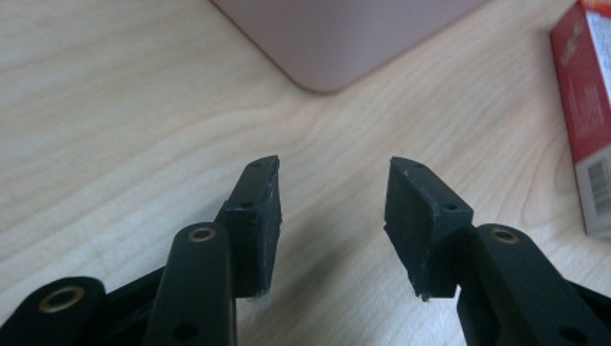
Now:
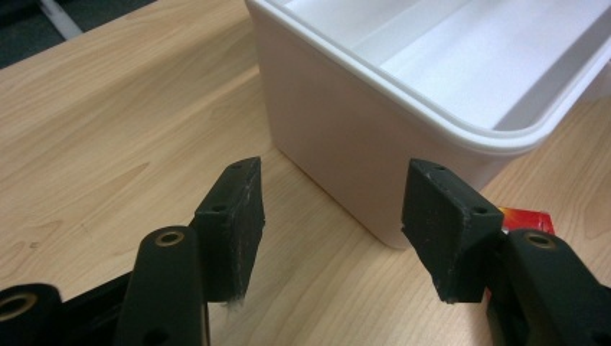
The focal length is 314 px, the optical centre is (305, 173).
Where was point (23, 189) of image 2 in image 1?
out of view
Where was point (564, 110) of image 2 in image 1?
out of view
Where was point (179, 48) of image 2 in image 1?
out of view
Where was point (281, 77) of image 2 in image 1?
out of view
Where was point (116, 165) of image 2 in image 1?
out of view
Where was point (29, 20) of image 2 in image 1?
out of view
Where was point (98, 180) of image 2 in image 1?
out of view
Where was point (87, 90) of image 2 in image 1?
out of view
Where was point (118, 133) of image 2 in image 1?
out of view
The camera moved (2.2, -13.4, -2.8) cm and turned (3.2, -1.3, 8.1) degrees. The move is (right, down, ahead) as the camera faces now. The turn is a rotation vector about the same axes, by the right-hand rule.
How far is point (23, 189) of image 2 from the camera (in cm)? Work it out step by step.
Same point in image 1: out of view, so can't triangulate
Depth by eye ≈ 23.9 cm
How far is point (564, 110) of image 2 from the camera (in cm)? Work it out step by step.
Same point in image 1: out of view, so can't triangulate
Depth by eye ≈ 11.1 cm
